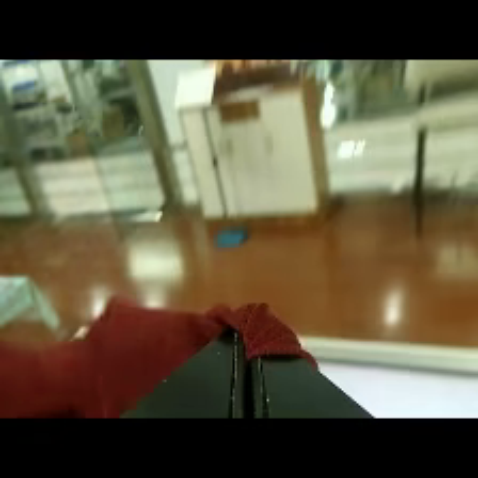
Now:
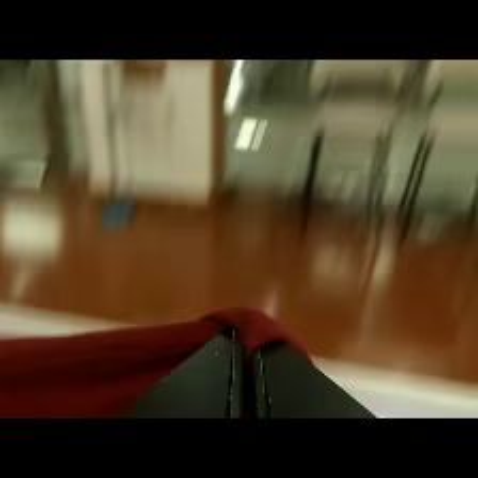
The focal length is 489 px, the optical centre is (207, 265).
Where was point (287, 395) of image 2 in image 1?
on the gripper
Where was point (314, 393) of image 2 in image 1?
on the gripper
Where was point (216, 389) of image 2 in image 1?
on the gripper
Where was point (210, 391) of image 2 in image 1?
on the gripper
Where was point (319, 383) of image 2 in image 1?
on the gripper
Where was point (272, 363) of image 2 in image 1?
on the gripper
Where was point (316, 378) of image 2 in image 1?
on the gripper
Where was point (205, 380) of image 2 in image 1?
on the gripper
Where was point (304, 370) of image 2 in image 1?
on the gripper
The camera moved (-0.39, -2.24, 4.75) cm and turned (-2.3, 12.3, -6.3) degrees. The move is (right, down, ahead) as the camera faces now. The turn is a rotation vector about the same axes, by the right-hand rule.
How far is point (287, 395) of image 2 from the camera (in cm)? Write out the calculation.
Same point in image 1: it moves with the camera, so can't triangulate
Depth by eye ≈ 11.5 cm
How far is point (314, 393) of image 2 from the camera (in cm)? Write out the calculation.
Same point in image 1: it moves with the camera, so can't triangulate
Depth by eye ≈ 11.1 cm
